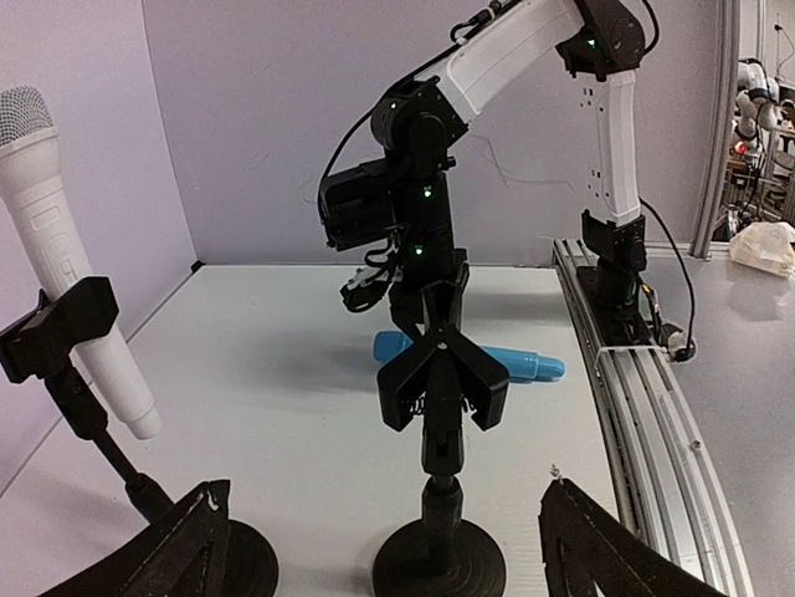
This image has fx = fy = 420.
Give the straight-line distance between the blue microphone and the tool tip.
[A] 0.629 m [B] 0.418 m
B
What's the depth of the white mic in this frame?
[A] 0.041 m [B] 0.021 m [C] 0.159 m [D] 0.081 m
C
Which way should the end effector shift to line up with the white mic, left or right?
[A] right [B] left
B
Determine, in the wrist camera frame, whether the TCP must shift up or down to point straight at the white mic.
[A] down [B] up
B
